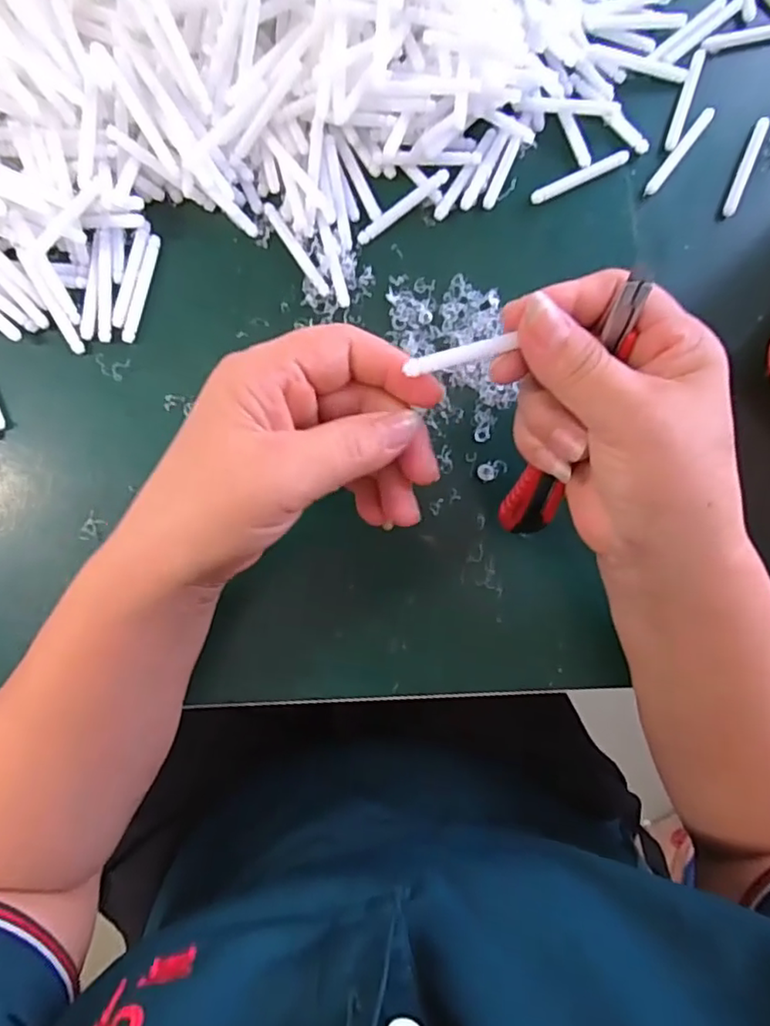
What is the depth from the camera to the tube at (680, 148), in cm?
33.8
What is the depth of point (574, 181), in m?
0.332
